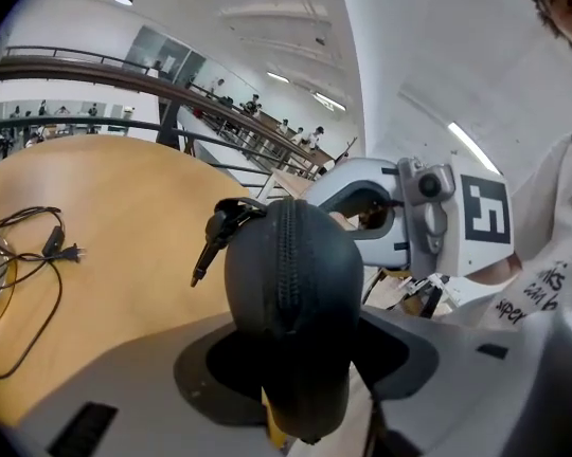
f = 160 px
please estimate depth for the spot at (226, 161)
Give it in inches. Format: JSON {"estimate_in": 140.3}
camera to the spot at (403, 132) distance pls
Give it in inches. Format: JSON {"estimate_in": 141.0}
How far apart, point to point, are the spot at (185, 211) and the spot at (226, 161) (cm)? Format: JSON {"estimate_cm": 369.2}
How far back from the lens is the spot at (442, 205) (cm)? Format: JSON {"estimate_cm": 9.2}
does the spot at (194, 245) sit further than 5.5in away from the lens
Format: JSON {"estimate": true}
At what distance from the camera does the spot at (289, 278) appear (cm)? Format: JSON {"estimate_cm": 7.0}
